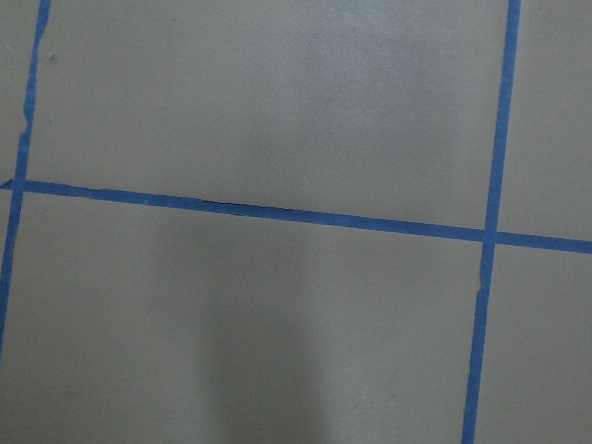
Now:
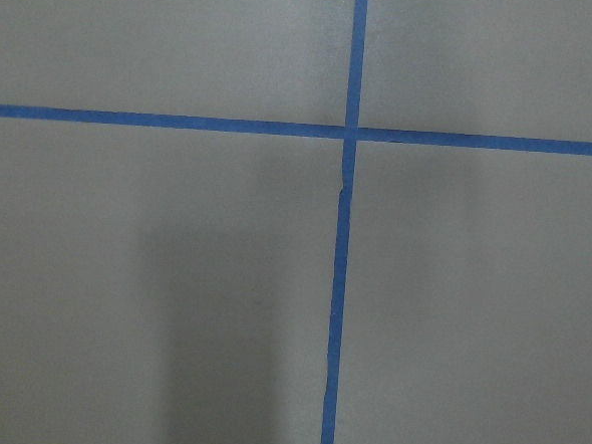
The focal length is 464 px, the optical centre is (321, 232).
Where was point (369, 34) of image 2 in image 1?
[509, 143]
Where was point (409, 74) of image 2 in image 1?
[546, 183]
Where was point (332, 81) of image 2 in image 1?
[472, 186]
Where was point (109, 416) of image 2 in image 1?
out of view
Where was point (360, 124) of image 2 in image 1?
[498, 228]
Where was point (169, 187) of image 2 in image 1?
[311, 280]
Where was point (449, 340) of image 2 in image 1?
[575, 437]
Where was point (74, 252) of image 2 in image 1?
[219, 338]
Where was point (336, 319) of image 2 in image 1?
[468, 414]
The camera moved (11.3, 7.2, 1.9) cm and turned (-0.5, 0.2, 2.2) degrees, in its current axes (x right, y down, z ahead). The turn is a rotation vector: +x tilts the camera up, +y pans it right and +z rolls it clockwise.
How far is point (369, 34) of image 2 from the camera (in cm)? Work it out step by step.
In image 1: (509, 143)
Lens distortion: small
Without the rotation = (509, 143) rotated by (0.5, -0.2, -2.2) degrees = (504, 132)
Parallax in x = 504 - 369 = 135 px
Pixels from centre = 504 - 321 = 183 px
Depth = (focal length * move right - pixels from centre * move ahead) / parallax = (464 * 11.3 - 183 * 1.9) / 135 = (5243.2 - 347.7) / 135 = 4895.5 / 135 = 36.3 cm
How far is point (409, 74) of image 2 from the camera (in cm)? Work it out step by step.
In image 1: (546, 183)
Lens distortion: small
Without the rotation = (546, 183) rotated by (0.5, -0.2, -2.2) degrees = (542, 170)
Parallax in x = 542 - 409 = 133 px
Pixels from centre = 542 - 321 = 221 px
Depth = (focal length * move right - pixels from centre * move ahead) / parallax = (464 * 11.3 - 221 * 1.9) / 133 = (5243.2 - 419.9) / 133 = 4823.3 / 133 = 36.3 cm
